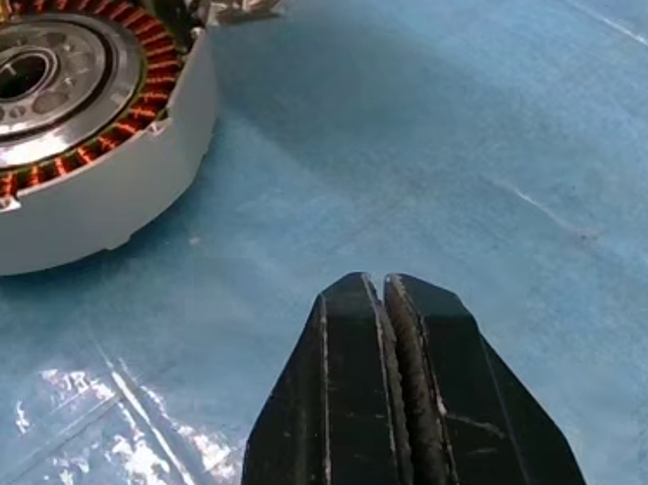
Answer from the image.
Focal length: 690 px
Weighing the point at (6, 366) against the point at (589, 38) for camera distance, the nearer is the point at (6, 366).
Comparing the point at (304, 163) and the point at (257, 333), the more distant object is the point at (304, 163).
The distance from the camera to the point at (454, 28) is 21.7 centimetres.
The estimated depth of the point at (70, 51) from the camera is 16.8 centimetres.
